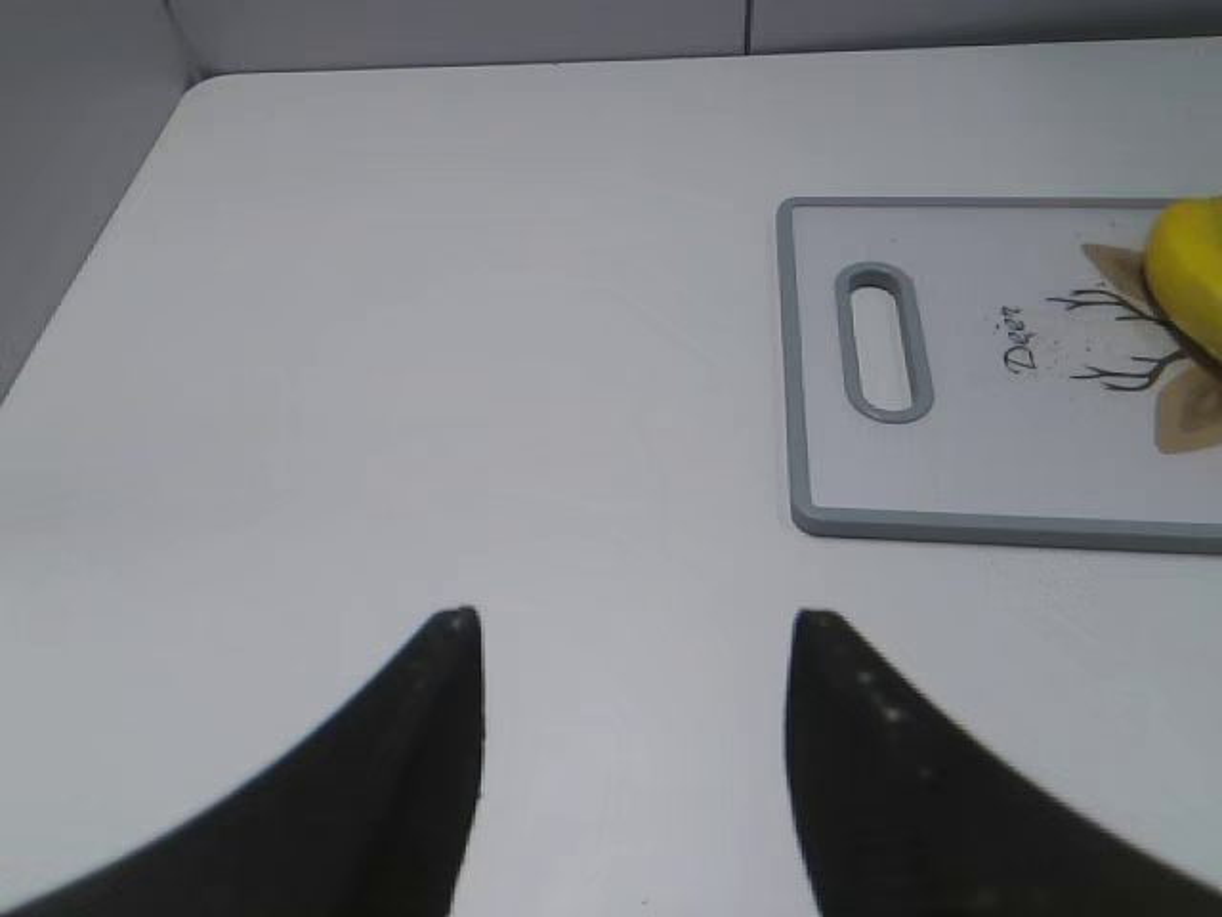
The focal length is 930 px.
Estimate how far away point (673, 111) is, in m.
0.612
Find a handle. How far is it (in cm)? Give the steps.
Location: (881, 276)
Edge pixels: (842, 349), (923, 336)
Apparent size = sqrt((923 - 842)**2 + (349 - 336)**2) = 82 px
Physical size ~ 4.0 cm
Depth = focal length * physical size / apparent size = 930 * 4.0 / 82 = 45.4 cm
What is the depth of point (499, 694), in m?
0.361
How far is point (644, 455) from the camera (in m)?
0.431
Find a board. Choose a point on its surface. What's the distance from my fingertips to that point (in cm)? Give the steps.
Where the fingertips would meet: at (633, 682), depth ~ 12.0 cm
Board: at (1020, 440), depth ~ 41.7 cm
Ahead = object depth - fingertip depth = 41.7 - 12.0 = 29.7 cm
Right of the fingertips ~ 17.6 cm
Down from the fingertips ~ -2.7 cm
Distance = sqrt(ahead**2 + right**2 + down**2) = sqrt(29.7**2 + 17.6**2 + (-2.7)**2) = 34.6 cm
